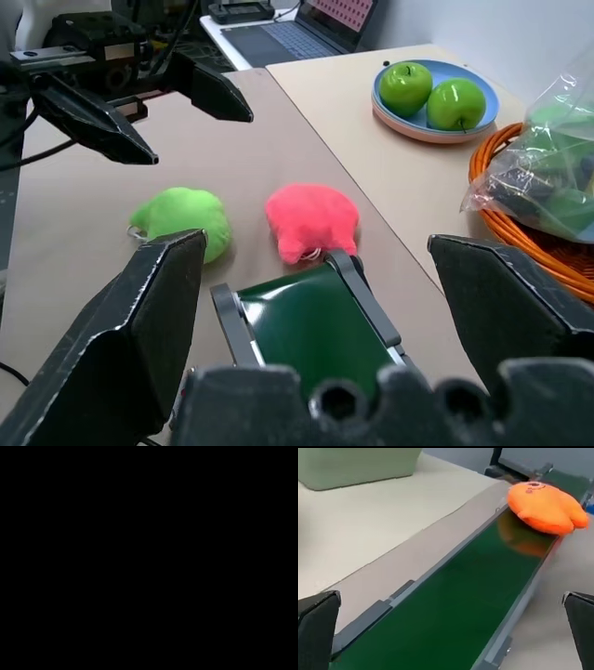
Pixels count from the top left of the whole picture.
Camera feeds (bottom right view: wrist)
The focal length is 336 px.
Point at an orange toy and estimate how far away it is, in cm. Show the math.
Location: (547, 506)
Edges: (509, 490), (584, 527)
Span in pixels = sqrt((584 - 509)**2 + (527 - 490)**2) = 84 px
Physical span ~ 10.5 cm
Depth = focal length * physical span / span in pixels = 336 * 10.5 / 84 = 42.0 cm
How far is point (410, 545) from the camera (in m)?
0.49
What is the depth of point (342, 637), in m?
0.23
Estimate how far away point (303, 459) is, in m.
0.55
